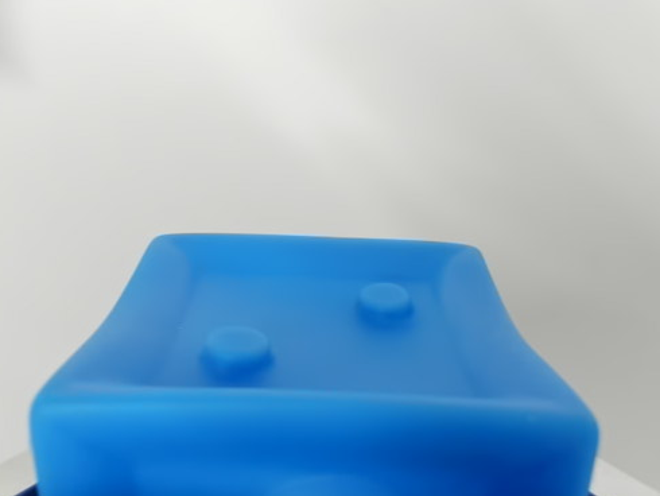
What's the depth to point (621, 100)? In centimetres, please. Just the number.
26.0
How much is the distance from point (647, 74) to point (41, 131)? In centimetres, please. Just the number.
23.1
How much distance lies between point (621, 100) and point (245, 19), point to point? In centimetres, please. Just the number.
14.5
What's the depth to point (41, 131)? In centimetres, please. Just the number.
26.1
